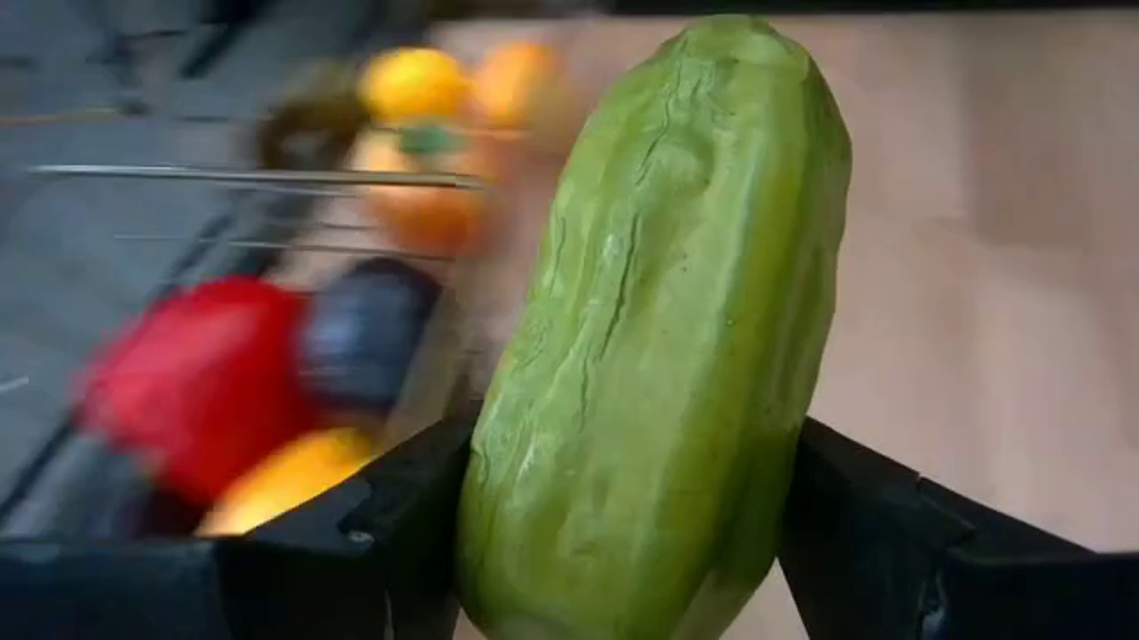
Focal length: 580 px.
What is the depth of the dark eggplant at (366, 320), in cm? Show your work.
True size ≈ 5.5 cm
Endpoints: (331, 405), (392, 259)
Apparent size = √((392 - 331)² + (405 - 259)²) = 158 px
Depth = focal length × true size / apparent size = 580 × 5.5 / 158 = 20.2 cm
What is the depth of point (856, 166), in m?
0.32
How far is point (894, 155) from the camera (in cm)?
31.8
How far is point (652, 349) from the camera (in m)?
0.08
